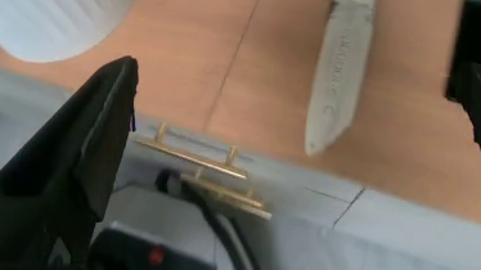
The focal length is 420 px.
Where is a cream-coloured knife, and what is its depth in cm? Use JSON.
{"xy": [350, 39], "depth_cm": 39.0}
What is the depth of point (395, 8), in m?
0.415
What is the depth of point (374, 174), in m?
0.365
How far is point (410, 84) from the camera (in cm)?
38.6
